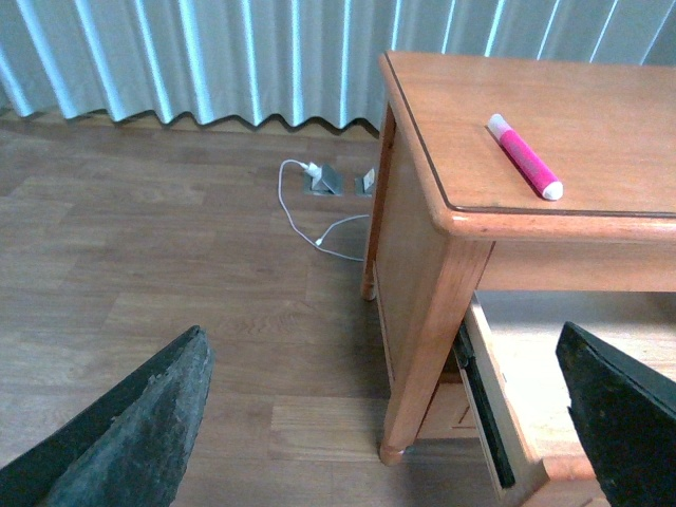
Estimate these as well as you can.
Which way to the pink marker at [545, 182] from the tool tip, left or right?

right

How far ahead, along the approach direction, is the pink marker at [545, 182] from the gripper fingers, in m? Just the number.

0.249

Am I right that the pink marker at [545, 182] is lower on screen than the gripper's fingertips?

no

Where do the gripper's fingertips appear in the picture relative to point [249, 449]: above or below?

above

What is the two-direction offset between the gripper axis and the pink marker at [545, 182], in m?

right: 0.161, then down: 0.047

